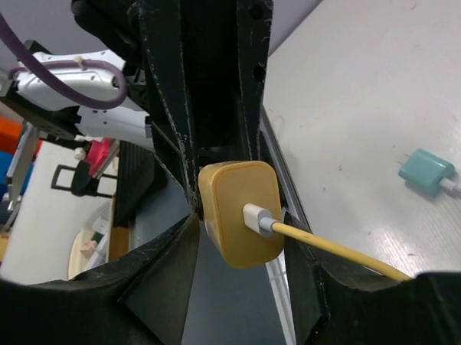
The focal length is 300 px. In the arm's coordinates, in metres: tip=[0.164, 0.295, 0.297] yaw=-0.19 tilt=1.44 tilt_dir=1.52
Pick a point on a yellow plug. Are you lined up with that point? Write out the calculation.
Yellow plug: pixel (230, 185)
Going straight down, the gripper lands at: (240, 219)
Gap right in the image ≈ 0.026 m, ignoring height (the point only appears left of the landing spot because of the viewpoint)
Gap up in the image ≈ -0.001 m
Image right, in the arm's axes = (cos(yaw), sin(yaw)) = (cos(-0.19), sin(-0.19)) = (0.982, -0.189)
Image up, in the arm's axes = (-sin(yaw), cos(yaw)) = (0.189, 0.982)
Move = gap right × image right + gap up × image up = 0.026 × (0.982, -0.189) + (-0.001) × (0.189, 0.982) = (0.025, -0.006) m
Goal = tip + move = (0.164, 0.295) + (0.025, -0.006) = (0.189, 0.289) m
Distance to move = √(0.025² + (-0.006)²) = 0.026 m
Lined up (within 0.02 m)? 0.026 ≥ 0.02, so no
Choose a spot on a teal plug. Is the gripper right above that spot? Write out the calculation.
Teal plug: pixel (424, 170)
Going straight down, the gripper lands at: (240, 219)
Gap right in the image ≈ 0.033 m
Gap up in the image ≈ 0.127 m
Image right, in the arm's axes = (cos(yaw), sin(yaw)) = (cos(-0.19), sin(-0.19)) = (0.982, -0.189)
Image up, in the arm's axes = (-sin(yaw), cos(yaw)) = (0.189, 0.982)
Move = gap right × image right + gap up × image up = 0.033 × (0.982, -0.189) + 0.127 × (0.189, 0.982) = (0.056, 0.118) m
Goal = tip + move = (0.164, 0.295) + (0.056, 0.118) = (0.220, 0.413) m
Distance to move = √(0.056² + 0.118²) = 0.131 m
Lined up (within 0.02 m)? 0.131 ≥ 0.02, so no
